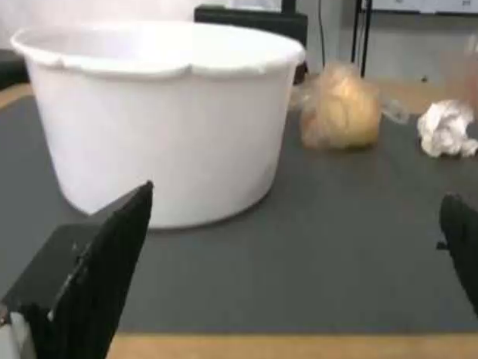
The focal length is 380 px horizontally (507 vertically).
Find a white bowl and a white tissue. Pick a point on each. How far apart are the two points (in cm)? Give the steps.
White bowl: at (170, 103), depth: about 23.6 cm
White tissue: at (442, 126), depth: about 43.8 cm
Difference in the image plane: about 26.9 cm
Depth difference = 43.8 - 23.6 = 20.2 cm
Total distance = sqrt(difference in the image plane^2 + depth difference^2) = sqrt(26.9^2 + 20.2^2) = 33.6 cm
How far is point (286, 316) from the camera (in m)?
0.220
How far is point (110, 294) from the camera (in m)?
0.102
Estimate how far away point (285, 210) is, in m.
0.318
